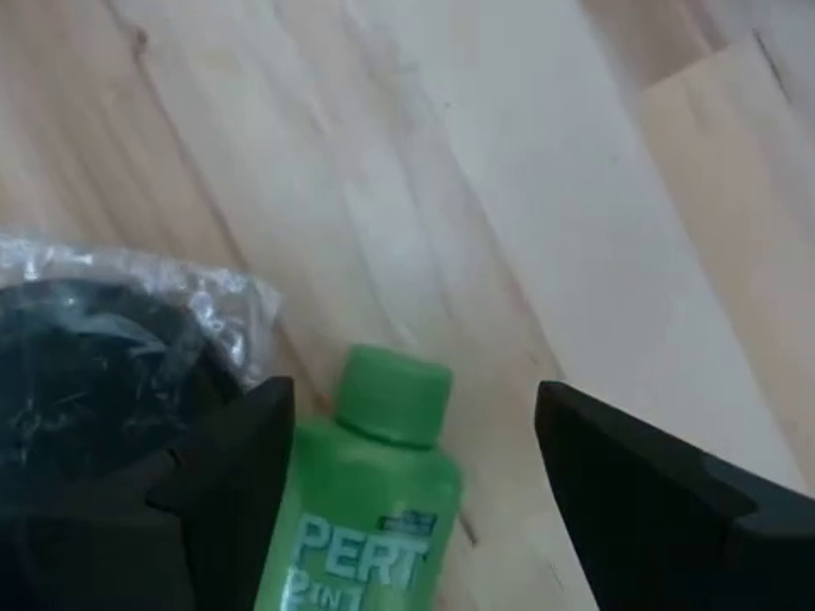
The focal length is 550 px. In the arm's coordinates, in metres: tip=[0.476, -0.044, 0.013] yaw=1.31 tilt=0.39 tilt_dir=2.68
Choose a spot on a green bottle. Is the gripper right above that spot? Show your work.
Green bottle: at (372, 491)
Going straight down, the gripper lands at: (416, 402)
Offset right in the picture: about -0.009 m
Offset up in the picture: about -0.016 m
Picture right, in the arm's axes = (cos(yaw), sin(yaw)) = (cos(1.31), sin(1.31)) = (0.258, 0.966)
Picture up, in the arm's axes = (-sin(yaw), cos(yaw)) = (-0.966, 0.258)
Move = offset right * picture right + offset up * picture up = -0.009 * (0.258, 0.966) + (-0.016) * (-0.966, 0.258) = (0.013, -0.013) m
Target = tip + move = (0.476, -0.044) + (0.013, -0.013) = (0.489, -0.057) m
Distance to move = sqrt(0.013^2 + (-0.013)^2) = 0.018 m
Lined up (within 0.02 m)? 0.018 < 0.02, so yes
